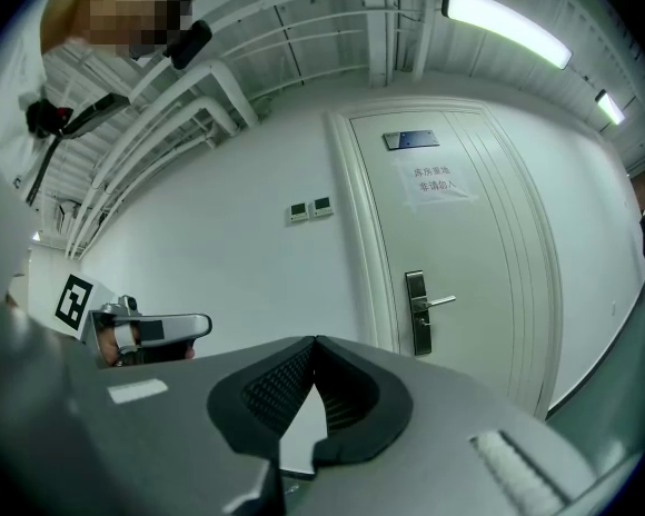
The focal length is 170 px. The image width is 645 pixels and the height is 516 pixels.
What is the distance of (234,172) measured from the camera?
2.904 ft

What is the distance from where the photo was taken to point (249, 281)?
76.1 cm

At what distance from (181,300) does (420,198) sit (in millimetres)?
1430

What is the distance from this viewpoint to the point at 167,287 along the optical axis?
0.899m

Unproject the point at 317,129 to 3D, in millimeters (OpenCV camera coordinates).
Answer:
(-23, -721, 804)

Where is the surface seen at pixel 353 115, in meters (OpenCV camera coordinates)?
(0.181, -0.808, 0.774)

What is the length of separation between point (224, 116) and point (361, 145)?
2.965ft

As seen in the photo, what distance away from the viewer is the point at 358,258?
0.665m

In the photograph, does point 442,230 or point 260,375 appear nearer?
point 260,375

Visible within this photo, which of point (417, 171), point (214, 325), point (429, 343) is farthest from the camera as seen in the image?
point (214, 325)

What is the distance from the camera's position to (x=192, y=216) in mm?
917

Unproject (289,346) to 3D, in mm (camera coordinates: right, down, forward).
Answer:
(-20, 54, 95)

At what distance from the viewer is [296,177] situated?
78.4 cm

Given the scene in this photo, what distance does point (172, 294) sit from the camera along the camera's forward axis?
877 millimetres

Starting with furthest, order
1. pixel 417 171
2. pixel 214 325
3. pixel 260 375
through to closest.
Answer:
pixel 214 325 > pixel 417 171 > pixel 260 375

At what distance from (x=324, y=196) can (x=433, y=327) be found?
2.382ft

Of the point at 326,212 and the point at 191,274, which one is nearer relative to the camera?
the point at 326,212

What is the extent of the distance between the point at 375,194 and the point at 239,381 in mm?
770

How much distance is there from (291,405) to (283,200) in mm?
807

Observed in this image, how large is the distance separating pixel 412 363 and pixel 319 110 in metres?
1.216

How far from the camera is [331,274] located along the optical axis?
68.5 cm

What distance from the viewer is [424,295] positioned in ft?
1.978

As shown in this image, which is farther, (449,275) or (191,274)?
(191,274)
